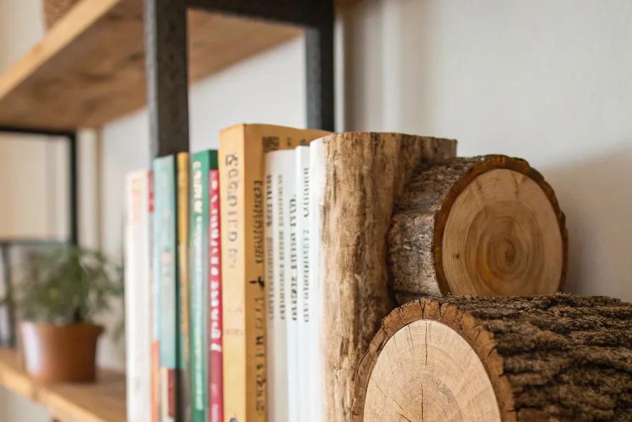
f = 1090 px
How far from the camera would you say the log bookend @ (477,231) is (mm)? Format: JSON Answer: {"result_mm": 732}
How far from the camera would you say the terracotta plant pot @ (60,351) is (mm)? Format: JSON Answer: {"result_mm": 1356}
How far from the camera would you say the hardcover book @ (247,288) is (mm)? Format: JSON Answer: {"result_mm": 812}
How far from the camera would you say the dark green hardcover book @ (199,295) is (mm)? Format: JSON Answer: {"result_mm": 876}
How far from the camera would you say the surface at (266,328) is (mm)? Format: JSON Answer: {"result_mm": 822}
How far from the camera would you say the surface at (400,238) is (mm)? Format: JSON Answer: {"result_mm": 722}
